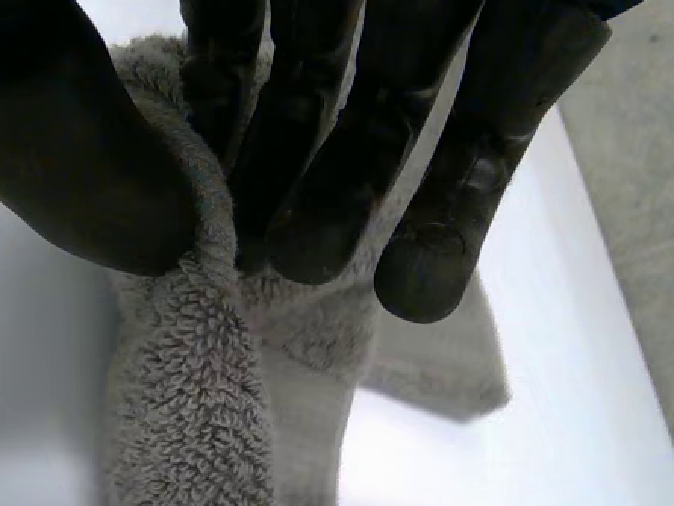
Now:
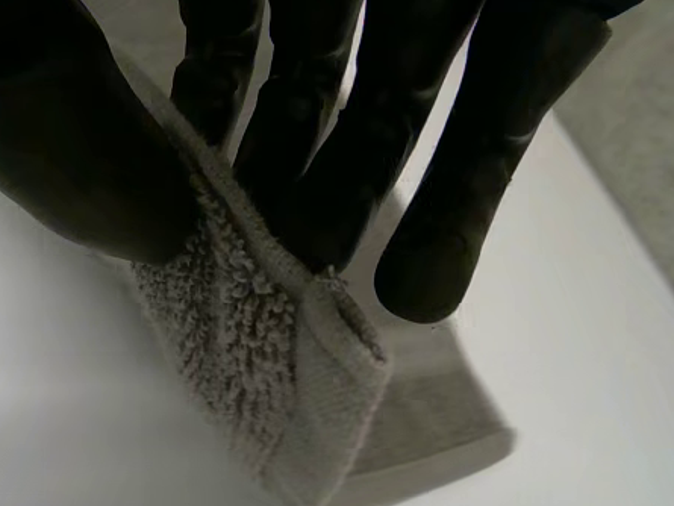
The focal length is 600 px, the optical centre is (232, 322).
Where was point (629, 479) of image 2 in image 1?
out of view
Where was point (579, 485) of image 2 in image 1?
out of view
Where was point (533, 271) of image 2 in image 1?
out of view
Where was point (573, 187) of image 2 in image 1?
[641, 423]
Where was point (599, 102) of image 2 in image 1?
out of view
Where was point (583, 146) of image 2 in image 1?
[657, 374]
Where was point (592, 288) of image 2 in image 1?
out of view
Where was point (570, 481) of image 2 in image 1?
out of view
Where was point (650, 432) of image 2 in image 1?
out of view
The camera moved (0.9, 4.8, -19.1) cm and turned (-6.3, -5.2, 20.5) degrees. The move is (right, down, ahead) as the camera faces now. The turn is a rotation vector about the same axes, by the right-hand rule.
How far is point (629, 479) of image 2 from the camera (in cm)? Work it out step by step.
In image 1: out of view, so can't triangulate
Depth ≈ 47.3 cm
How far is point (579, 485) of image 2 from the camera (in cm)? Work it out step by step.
In image 1: out of view, so can't triangulate
Depth ≈ 43.6 cm
